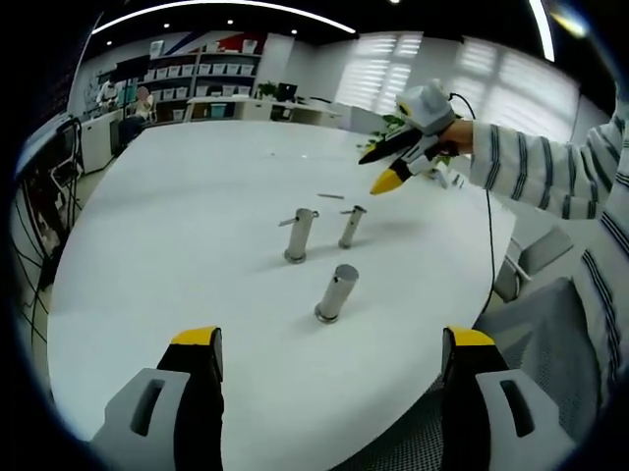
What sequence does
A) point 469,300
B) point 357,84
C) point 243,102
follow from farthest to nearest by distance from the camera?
point 357,84, point 243,102, point 469,300

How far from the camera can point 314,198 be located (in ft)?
1.26

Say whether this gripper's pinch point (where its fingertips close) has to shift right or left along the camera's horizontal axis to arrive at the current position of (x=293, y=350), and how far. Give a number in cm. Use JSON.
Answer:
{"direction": "left", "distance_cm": 3.5}

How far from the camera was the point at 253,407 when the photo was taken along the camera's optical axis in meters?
0.11

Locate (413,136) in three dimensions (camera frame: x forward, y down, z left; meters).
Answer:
(0.293, -0.170, -0.139)

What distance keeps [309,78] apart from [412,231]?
5.60 m

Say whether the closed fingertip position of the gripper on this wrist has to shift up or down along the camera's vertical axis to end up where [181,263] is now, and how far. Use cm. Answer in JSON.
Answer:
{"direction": "up", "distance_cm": 3.1}

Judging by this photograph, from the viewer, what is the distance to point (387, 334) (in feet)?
0.66

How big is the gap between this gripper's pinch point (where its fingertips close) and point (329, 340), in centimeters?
7.6

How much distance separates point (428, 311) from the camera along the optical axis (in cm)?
24.0

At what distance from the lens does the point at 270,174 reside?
42.2cm

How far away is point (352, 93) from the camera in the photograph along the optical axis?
3.22m

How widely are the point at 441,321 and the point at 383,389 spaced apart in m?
0.13

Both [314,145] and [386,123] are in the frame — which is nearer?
[314,145]

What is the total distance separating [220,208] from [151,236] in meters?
0.12

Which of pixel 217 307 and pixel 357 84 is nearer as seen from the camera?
pixel 217 307

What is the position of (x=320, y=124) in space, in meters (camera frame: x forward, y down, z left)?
(2.873, -1.793, 0.124)

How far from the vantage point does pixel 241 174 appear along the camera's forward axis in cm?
39.0

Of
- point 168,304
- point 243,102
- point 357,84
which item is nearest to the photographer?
point 168,304

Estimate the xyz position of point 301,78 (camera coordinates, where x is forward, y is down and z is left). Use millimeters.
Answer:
(4187, -4180, 718)

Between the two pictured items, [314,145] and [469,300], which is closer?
[469,300]

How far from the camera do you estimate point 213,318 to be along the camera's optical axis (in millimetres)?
162

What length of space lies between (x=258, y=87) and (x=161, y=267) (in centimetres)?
348.6

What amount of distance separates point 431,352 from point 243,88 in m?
5.43

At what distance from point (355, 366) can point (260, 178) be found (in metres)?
0.37

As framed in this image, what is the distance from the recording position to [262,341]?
0.531 feet

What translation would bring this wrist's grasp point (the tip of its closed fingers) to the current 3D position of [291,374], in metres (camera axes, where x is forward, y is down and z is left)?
(0.030, 0.054, 0.035)
